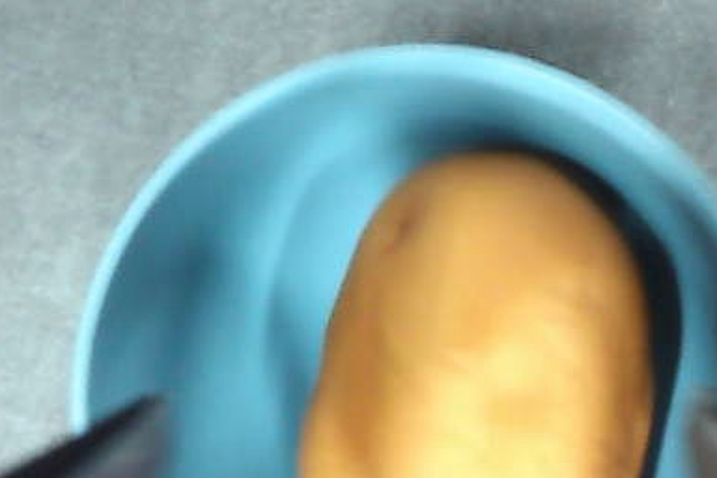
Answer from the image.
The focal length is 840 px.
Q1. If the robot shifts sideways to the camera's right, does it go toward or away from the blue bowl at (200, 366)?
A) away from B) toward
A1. A

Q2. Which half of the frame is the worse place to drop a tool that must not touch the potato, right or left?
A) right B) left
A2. A

